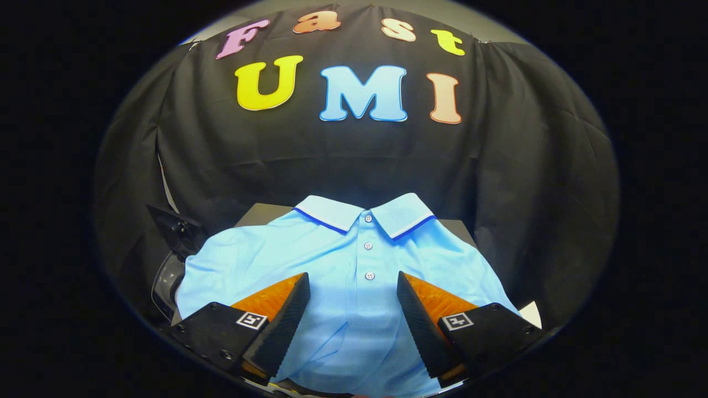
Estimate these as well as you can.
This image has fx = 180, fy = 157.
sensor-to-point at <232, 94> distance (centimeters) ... 48.7
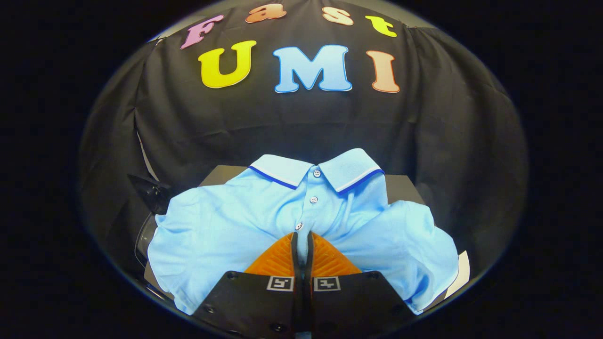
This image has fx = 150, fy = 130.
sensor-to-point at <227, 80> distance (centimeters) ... 53.4
